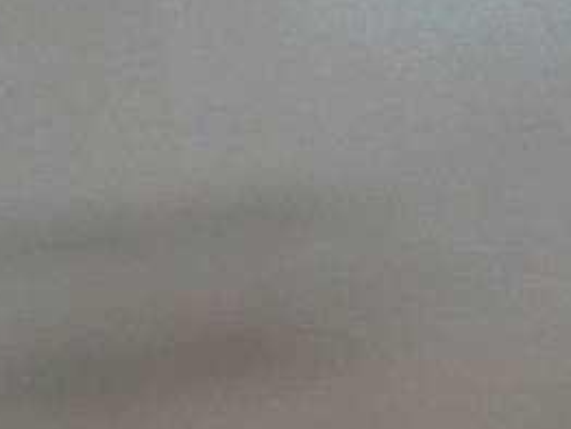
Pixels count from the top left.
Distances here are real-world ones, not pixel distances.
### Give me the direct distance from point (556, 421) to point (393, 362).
0.132 meters.

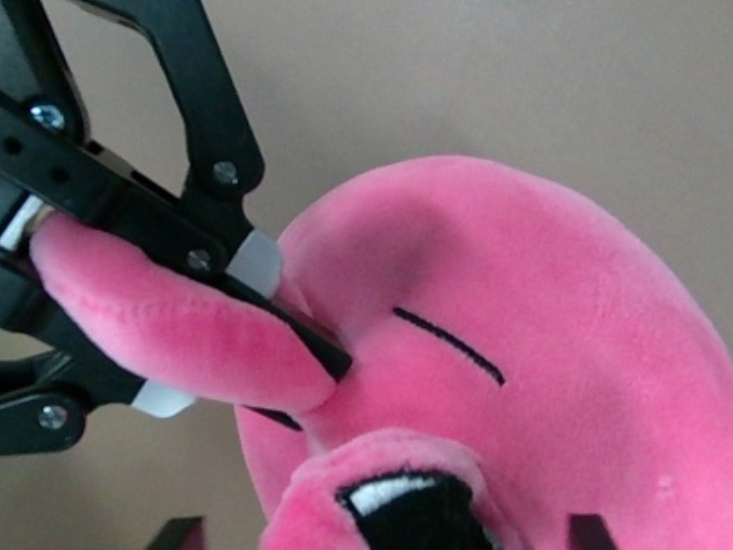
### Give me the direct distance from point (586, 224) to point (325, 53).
0.501 meters.

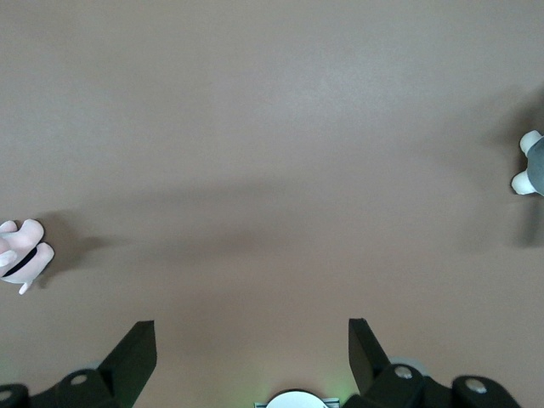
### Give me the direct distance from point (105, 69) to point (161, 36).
0.117 meters.

